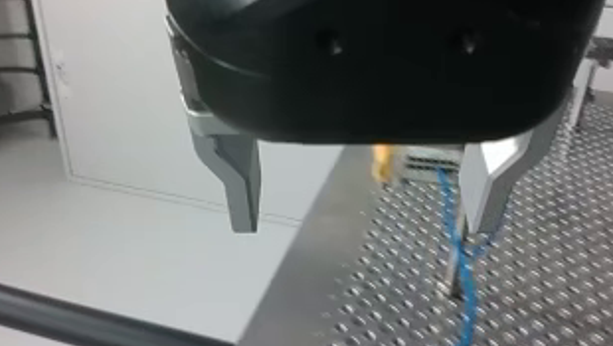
> What depth would a depth sensor at the camera report for pixel <111, 60>?
~1.62 meters
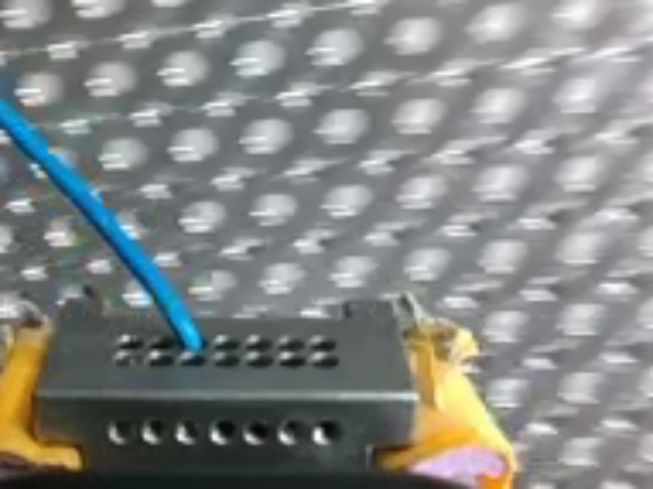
> What depth would a depth sensor at the camera report for pixel <641, 15>?
~0.26 meters
